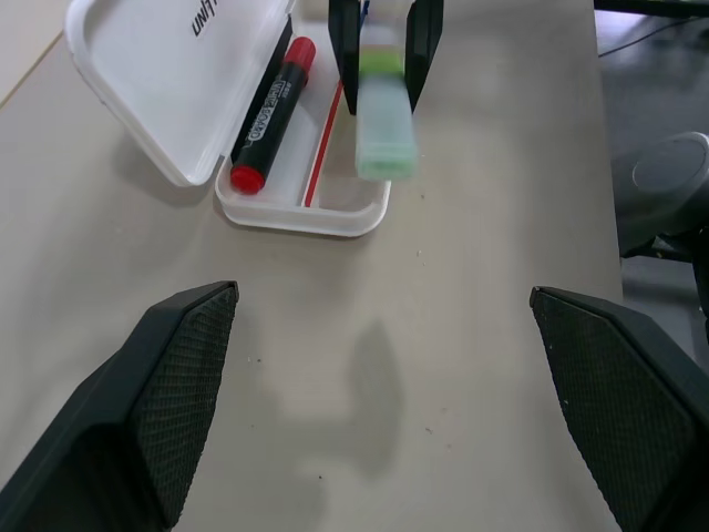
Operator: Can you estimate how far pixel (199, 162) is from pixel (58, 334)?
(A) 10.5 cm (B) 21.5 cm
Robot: (A) 10.5 cm
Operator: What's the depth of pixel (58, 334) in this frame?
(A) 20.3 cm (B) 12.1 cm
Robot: (A) 20.3 cm
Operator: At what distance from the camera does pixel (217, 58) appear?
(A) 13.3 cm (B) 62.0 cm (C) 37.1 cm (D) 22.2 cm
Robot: (D) 22.2 cm
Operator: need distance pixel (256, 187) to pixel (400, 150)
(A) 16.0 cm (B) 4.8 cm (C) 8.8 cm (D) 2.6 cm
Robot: (C) 8.8 cm
